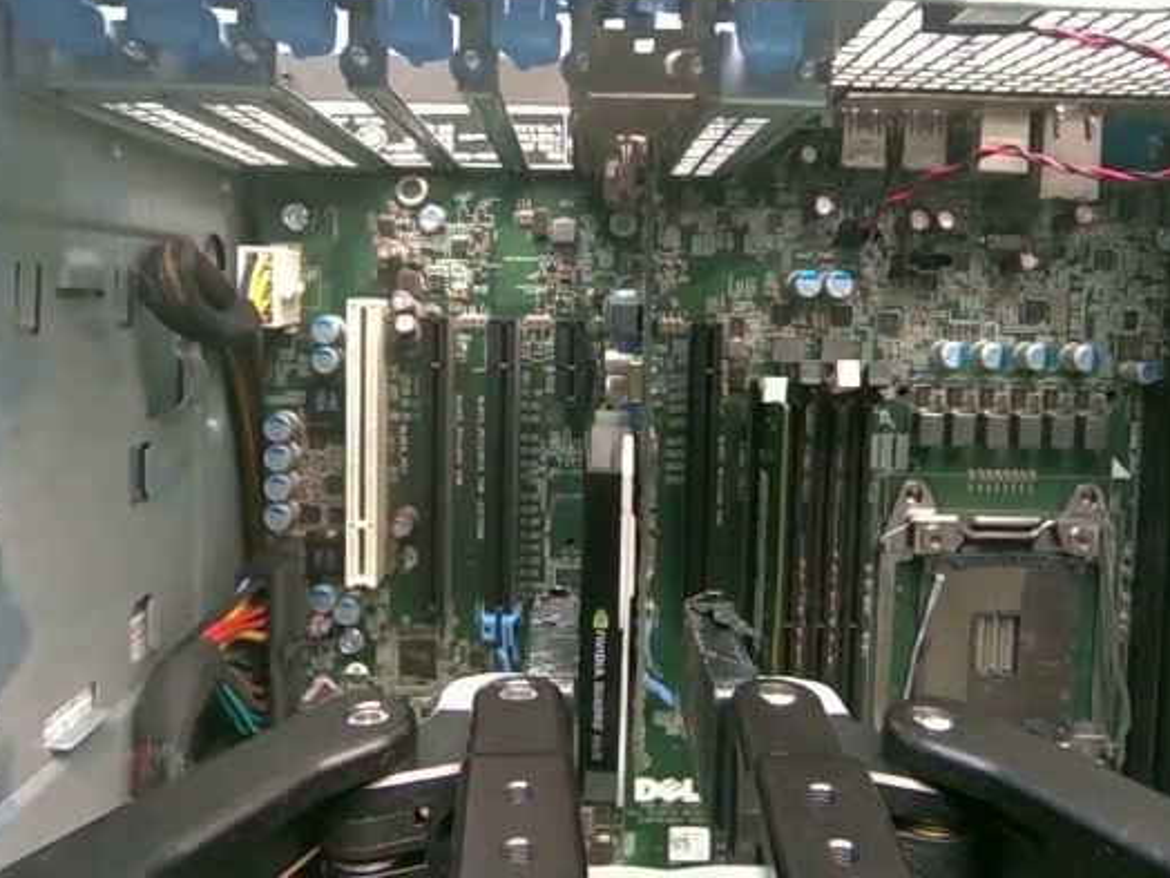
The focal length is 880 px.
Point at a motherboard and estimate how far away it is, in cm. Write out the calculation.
Position in the image: (563, 414)
Opposite edges: (274, 535), (1142, 468)
Size in pixels = √((1142 − 274)² + (535 − 468)²) = 871 px
Physical size ≈ 27.4 cm
Distance = focal length × physical size / size in pixels = 880 × 27.4 / 871 = 27.7 cm
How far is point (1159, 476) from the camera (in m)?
0.275
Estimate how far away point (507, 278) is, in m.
0.271
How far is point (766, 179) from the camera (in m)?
0.269
